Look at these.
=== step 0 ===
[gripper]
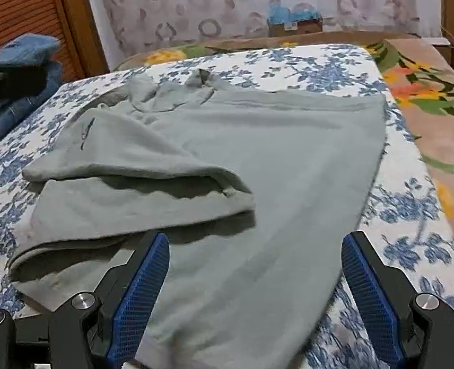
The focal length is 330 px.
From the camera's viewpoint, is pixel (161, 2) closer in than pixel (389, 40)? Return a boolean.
false
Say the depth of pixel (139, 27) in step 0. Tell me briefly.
Somewhere near 2.28 metres.
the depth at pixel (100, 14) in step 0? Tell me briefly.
I'd estimate 2.20 metres.
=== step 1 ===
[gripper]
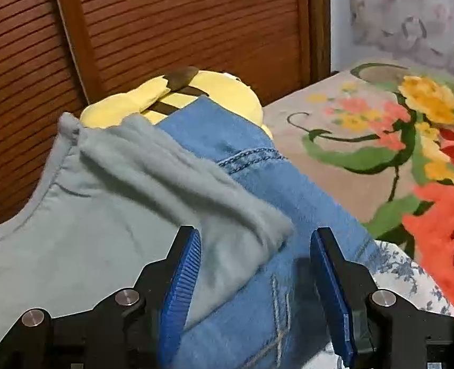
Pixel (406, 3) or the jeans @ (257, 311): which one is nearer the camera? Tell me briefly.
It's the jeans @ (257, 311).
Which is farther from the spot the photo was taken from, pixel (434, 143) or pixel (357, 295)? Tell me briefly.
Looks like pixel (434, 143).
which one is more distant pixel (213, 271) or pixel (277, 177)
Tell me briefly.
It would be pixel (277, 177).
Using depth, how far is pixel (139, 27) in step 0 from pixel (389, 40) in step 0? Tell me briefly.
Straight line: 1.79 metres.
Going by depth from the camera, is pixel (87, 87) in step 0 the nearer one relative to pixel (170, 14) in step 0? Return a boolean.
true
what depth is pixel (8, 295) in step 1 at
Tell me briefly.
About 0.14 metres from the camera.
